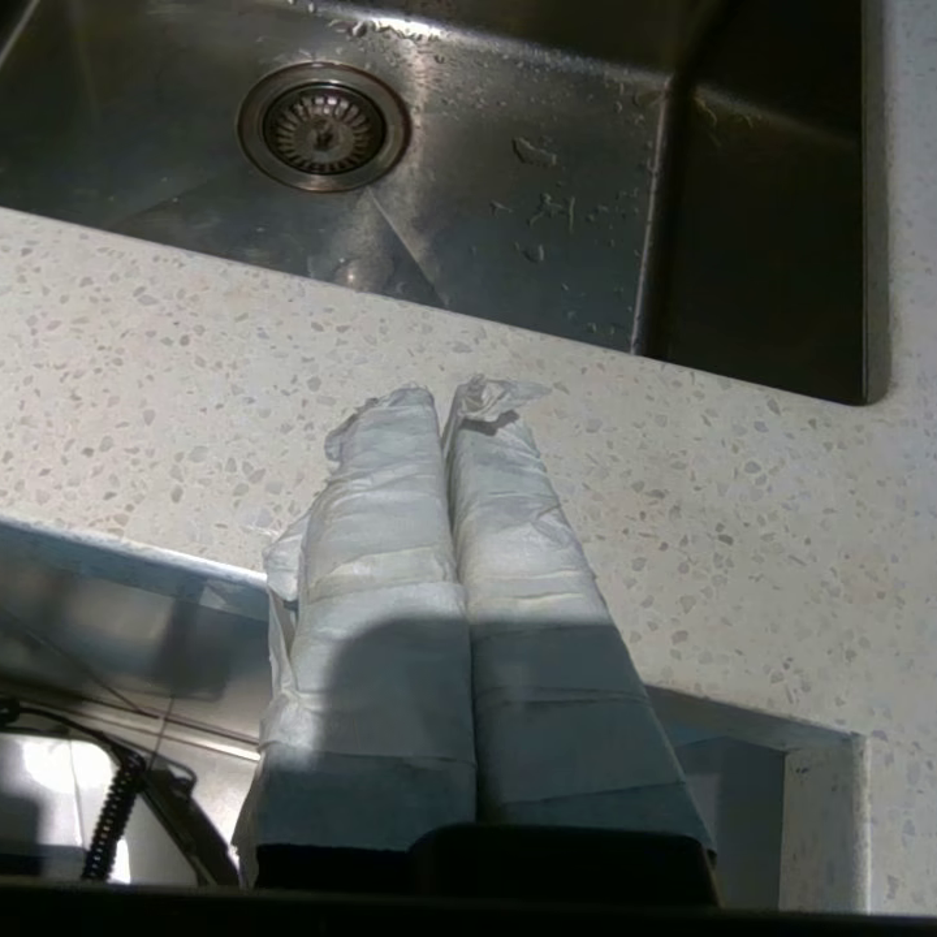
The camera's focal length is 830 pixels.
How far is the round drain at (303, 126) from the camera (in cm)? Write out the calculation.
Physical size ≈ 11.3 cm
Endpoints: (238, 126), (406, 126)
Size in pixels = 406 − 238 = 168 px
Depth = focal length × physical size / size in pixels = 830 × 11.3 / 168 = 55.8 cm
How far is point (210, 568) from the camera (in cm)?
22.3
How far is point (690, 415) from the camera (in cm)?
24.8
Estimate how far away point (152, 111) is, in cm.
55.8
